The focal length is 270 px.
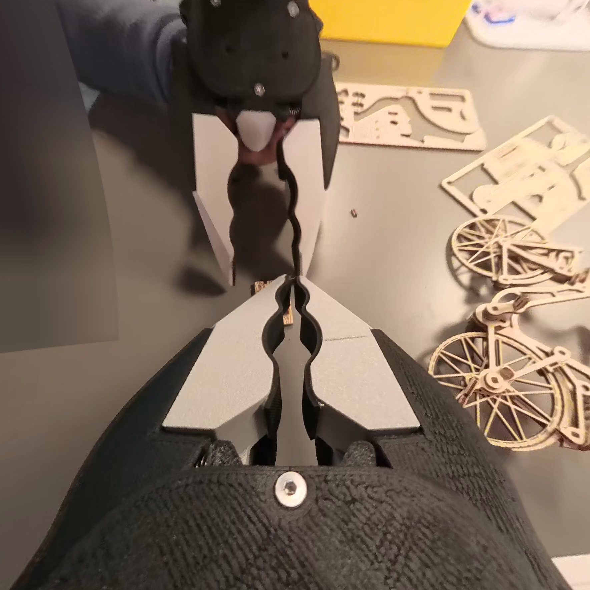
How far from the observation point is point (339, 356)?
0.276ft

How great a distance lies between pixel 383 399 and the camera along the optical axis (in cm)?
7.0

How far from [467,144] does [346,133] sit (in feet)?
0.385

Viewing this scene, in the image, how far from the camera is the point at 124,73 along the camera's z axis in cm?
24.5

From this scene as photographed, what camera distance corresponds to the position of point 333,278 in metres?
0.207

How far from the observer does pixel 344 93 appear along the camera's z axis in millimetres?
300

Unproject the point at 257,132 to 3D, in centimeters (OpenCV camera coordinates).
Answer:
(-2.6, -11.0, 18.5)

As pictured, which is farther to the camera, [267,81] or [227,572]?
[267,81]

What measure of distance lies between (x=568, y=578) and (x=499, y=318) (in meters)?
0.135

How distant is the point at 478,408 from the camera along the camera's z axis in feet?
0.509

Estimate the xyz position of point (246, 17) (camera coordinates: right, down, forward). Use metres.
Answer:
(-0.025, -0.145, 0.145)

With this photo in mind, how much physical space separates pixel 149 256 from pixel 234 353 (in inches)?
6.40

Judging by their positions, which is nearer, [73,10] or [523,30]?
[73,10]

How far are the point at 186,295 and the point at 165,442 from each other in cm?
14.9

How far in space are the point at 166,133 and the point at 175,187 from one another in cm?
7.1

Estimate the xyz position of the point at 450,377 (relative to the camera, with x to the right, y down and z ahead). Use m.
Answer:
(0.103, 0.055, 0.177)

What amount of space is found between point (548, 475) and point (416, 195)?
0.218 m

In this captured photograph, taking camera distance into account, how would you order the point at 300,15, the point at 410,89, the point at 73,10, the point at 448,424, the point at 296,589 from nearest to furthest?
1. the point at 296,589
2. the point at 448,424
3. the point at 300,15
4. the point at 73,10
5. the point at 410,89

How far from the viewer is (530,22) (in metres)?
0.361

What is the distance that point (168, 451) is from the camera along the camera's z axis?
0.059m

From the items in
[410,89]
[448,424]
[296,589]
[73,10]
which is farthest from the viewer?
[410,89]

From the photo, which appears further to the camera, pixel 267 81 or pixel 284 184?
pixel 284 184

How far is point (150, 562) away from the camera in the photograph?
1.59 inches
